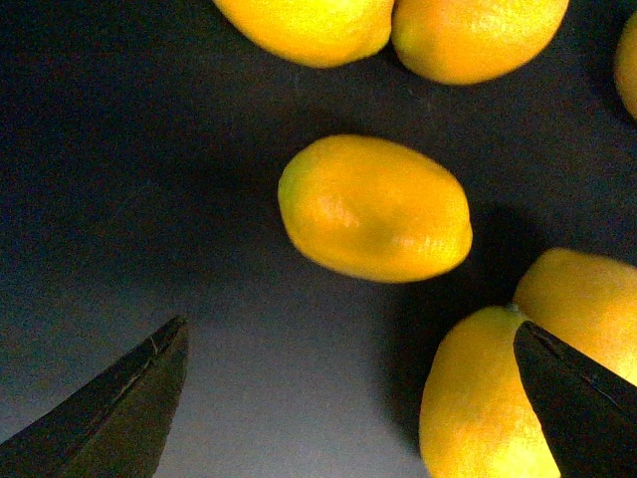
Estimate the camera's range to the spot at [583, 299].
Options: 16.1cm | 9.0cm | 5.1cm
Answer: 16.1cm
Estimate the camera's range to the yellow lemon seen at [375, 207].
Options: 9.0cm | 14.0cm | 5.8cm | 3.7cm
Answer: 14.0cm
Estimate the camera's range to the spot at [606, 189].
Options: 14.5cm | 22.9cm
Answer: 22.9cm
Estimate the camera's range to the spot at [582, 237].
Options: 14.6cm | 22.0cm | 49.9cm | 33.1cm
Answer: 22.0cm
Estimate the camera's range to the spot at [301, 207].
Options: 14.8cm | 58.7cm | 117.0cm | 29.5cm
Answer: 14.8cm
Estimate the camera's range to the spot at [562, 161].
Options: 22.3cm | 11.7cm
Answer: 22.3cm
